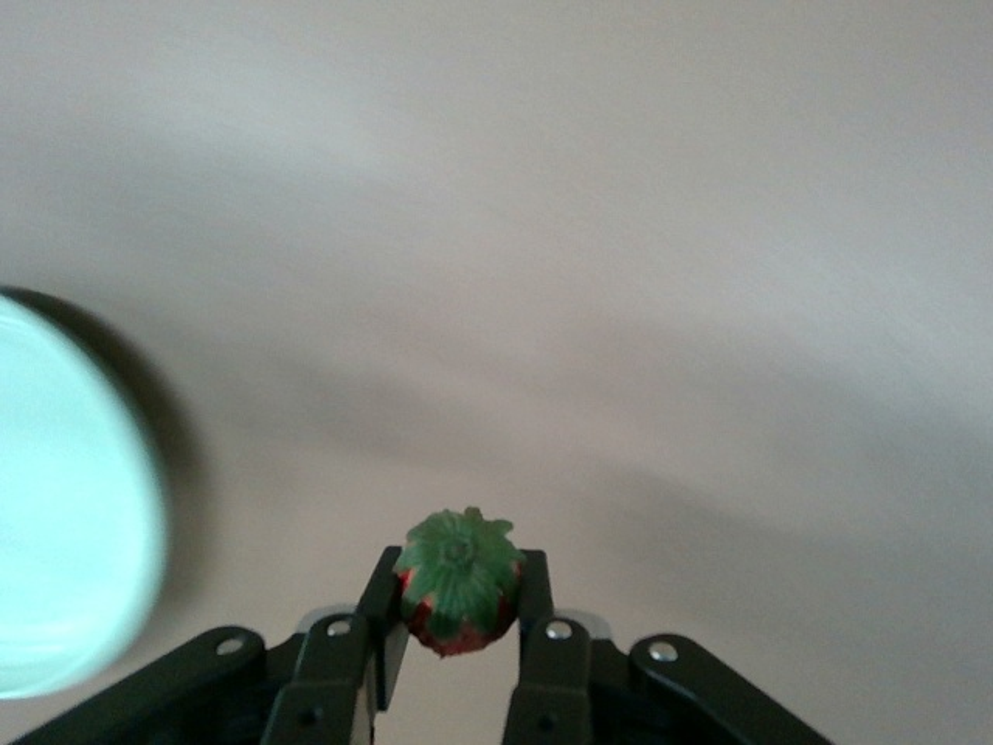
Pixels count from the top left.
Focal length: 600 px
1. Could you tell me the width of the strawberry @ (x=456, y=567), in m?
0.027 m
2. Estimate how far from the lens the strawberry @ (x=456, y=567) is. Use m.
0.132 m
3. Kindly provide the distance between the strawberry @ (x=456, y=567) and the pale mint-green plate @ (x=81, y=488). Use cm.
24.0 cm
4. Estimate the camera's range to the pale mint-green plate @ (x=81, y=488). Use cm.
28.0 cm
